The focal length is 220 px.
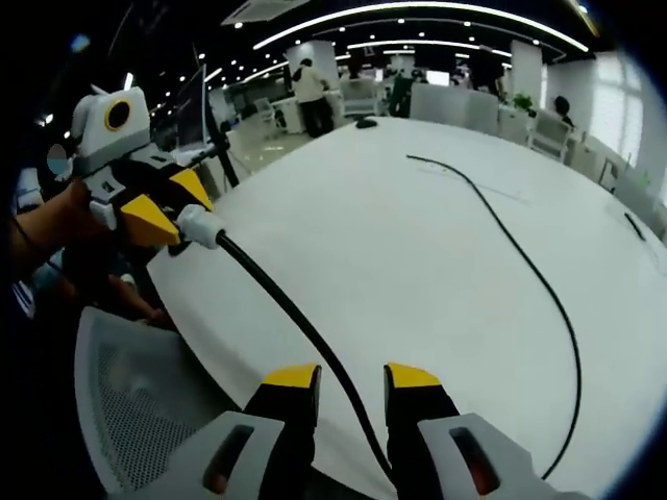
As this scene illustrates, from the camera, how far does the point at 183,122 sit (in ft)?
1.569

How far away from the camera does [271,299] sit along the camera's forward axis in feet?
0.931

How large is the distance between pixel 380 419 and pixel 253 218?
0.419m

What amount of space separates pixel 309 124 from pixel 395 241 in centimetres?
365.3

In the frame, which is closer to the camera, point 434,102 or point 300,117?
point 434,102

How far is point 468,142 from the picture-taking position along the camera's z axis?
647 mm

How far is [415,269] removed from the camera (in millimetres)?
288

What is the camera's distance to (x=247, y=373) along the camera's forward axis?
21.4cm

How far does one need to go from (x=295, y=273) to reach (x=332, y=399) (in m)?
0.180

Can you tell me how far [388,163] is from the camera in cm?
53.5

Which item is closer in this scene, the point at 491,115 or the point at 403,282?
the point at 403,282

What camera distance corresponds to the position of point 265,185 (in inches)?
21.03

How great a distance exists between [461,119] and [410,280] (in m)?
1.023

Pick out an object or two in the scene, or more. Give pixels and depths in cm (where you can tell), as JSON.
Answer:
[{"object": "mesh chair", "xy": [126, 386]}, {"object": "gland", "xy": [200, 223], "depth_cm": 10.1}, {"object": "cable", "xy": [303, 324]}]

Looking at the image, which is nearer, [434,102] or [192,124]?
[192,124]

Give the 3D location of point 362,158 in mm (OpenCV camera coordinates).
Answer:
(53, -281, 571)

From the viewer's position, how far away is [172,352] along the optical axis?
217mm

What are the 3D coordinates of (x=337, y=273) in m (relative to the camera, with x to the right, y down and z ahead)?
(-0.008, 0.019, 0.301)
